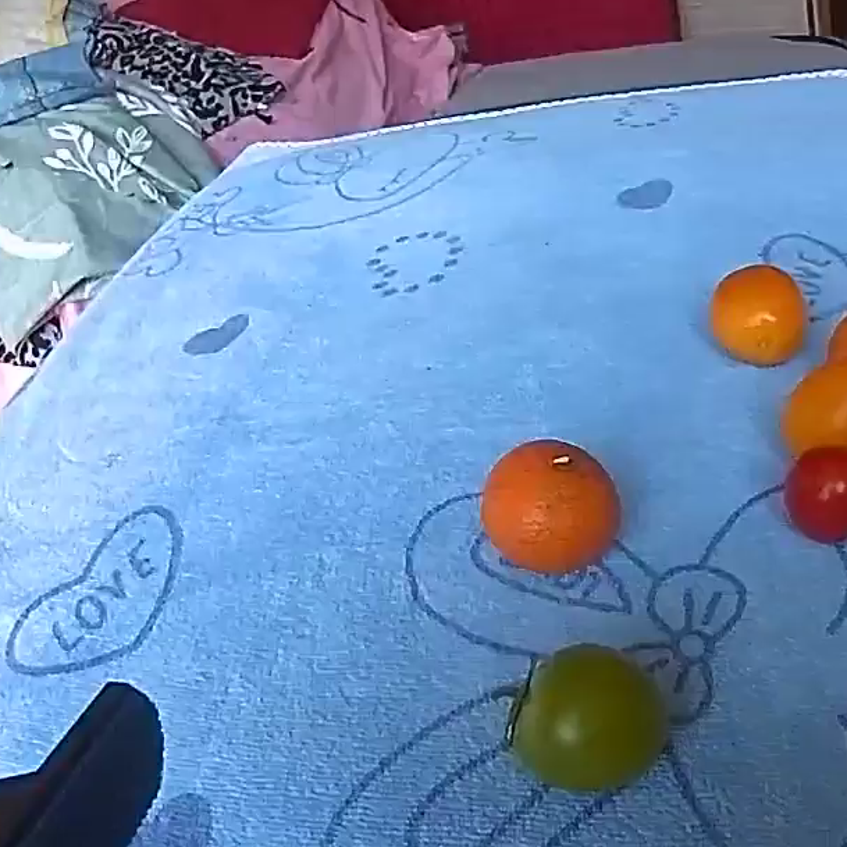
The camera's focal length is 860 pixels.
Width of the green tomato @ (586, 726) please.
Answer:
around 3.3 cm
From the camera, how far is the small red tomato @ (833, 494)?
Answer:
around 22.4 cm
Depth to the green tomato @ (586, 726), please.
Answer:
around 17.5 cm
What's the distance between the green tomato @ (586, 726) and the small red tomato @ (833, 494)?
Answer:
around 10.0 cm
